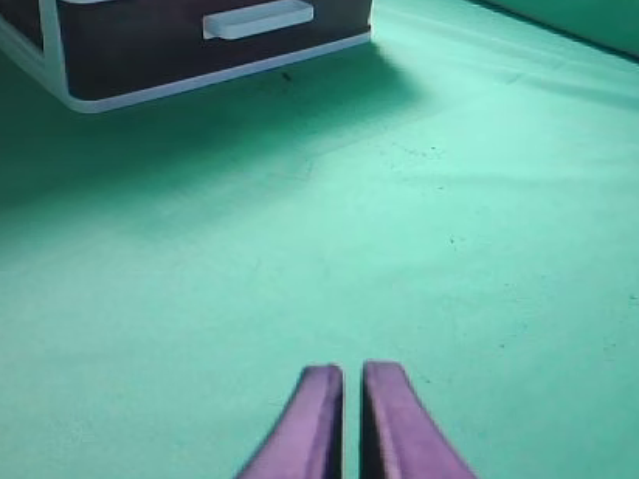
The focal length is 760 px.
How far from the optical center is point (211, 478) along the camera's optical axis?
0.374 metres

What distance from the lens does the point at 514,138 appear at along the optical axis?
0.677 meters

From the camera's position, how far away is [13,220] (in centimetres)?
51.5

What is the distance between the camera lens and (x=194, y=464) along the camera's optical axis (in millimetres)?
379

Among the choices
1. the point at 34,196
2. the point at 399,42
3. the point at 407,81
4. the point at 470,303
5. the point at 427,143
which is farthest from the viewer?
the point at 399,42

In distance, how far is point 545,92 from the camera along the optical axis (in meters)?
0.761

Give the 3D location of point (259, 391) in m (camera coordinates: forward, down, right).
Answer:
(0.418, 0.083, -0.032)

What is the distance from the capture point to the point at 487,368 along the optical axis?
44.7 centimetres

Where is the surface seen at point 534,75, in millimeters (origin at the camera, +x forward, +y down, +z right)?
(793, -173, 226)

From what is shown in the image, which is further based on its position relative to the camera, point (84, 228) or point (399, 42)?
point (399, 42)

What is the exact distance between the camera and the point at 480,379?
1.442 feet

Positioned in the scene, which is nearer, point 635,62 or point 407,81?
point 407,81

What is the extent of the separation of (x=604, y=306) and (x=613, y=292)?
0.019 metres

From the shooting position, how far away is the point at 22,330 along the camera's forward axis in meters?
0.438

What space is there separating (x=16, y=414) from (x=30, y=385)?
20 millimetres

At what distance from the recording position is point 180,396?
0.412 meters

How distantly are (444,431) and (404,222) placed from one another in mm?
189

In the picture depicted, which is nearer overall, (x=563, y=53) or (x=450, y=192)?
(x=450, y=192)

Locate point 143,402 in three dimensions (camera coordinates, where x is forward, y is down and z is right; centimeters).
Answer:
(40.7, 8.5, -9.2)

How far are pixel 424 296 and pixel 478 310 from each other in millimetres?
35

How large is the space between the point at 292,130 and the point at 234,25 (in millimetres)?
104

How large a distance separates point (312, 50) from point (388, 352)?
41.1 cm

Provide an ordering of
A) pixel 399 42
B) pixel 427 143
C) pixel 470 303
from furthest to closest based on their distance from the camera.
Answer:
1. pixel 399 42
2. pixel 427 143
3. pixel 470 303
